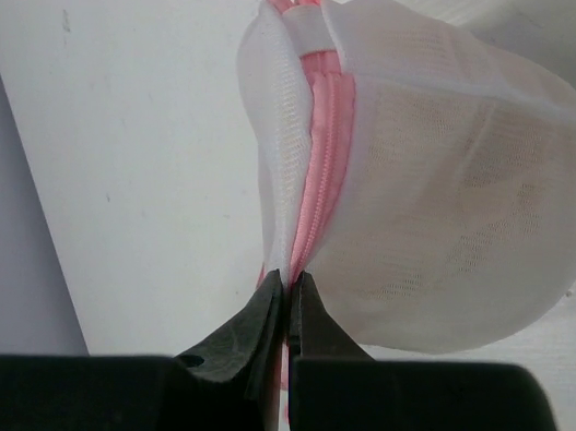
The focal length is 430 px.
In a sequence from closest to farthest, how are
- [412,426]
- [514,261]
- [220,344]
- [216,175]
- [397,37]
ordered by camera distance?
[412,426]
[220,344]
[397,37]
[514,261]
[216,175]

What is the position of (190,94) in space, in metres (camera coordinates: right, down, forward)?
(-0.091, -0.113, 0.409)

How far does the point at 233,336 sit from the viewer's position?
8.9 centimetres

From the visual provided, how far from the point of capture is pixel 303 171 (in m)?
0.119

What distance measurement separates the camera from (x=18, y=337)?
671mm

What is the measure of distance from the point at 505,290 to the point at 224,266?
0.983 ft

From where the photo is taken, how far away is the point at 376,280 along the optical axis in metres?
0.151

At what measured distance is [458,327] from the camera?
0.564ft

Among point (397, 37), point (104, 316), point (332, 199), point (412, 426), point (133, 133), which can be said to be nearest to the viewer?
point (412, 426)

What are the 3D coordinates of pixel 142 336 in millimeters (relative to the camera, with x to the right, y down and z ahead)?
(-191, 160, 568)

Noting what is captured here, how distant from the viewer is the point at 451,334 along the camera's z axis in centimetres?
17.3

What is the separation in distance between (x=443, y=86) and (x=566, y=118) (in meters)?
0.070

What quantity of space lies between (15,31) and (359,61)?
68.8 cm

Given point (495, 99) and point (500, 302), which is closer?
point (495, 99)

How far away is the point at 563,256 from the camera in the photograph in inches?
7.10

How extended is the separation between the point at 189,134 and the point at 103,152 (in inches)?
6.85

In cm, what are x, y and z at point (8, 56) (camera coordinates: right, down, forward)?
(-42.2, -24.1, 66.9)

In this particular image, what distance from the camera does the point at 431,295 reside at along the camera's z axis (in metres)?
0.160

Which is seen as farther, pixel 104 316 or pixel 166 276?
pixel 104 316

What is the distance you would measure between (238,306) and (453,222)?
0.992 feet

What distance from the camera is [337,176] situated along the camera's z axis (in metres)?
0.121

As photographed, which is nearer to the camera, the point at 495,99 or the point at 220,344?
the point at 220,344

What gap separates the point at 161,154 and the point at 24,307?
0.420 meters
